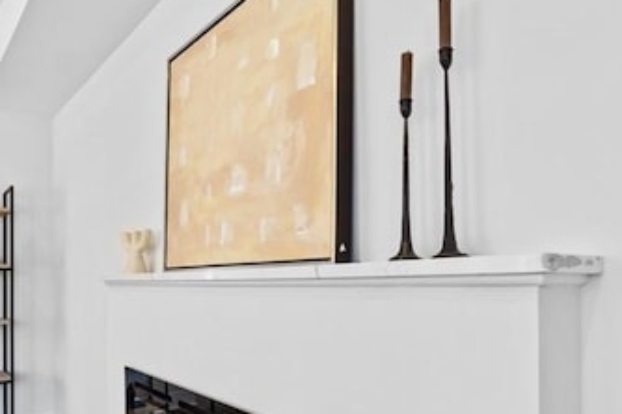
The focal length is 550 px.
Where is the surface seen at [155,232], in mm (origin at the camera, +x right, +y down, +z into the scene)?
(-757, 126, 2619)

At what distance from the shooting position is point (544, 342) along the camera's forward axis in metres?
0.97

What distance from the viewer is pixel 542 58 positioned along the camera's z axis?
115 centimetres

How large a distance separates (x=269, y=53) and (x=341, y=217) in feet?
2.15

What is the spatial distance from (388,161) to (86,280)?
273 cm

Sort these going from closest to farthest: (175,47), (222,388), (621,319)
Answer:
(621,319) < (222,388) < (175,47)

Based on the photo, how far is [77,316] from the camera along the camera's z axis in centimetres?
361

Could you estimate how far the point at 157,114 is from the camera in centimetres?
270

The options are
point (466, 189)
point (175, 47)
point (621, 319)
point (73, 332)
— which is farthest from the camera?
point (73, 332)

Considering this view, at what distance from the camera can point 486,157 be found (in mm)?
1222

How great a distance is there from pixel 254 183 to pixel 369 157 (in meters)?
0.49

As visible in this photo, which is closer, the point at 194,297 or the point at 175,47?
the point at 194,297

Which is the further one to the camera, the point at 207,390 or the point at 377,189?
the point at 207,390

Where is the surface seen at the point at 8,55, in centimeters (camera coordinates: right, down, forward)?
(-174, -86, 316)

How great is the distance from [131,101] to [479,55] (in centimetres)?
220

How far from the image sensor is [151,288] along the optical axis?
2246mm

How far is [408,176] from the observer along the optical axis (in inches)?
53.1

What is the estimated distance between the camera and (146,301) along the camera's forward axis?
229 centimetres

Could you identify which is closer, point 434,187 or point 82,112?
point 434,187

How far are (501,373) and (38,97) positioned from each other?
3.80 meters

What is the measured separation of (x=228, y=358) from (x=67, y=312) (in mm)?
2562

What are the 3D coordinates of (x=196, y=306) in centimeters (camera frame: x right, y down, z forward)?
(-42, 37, 195)

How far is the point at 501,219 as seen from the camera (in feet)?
3.88
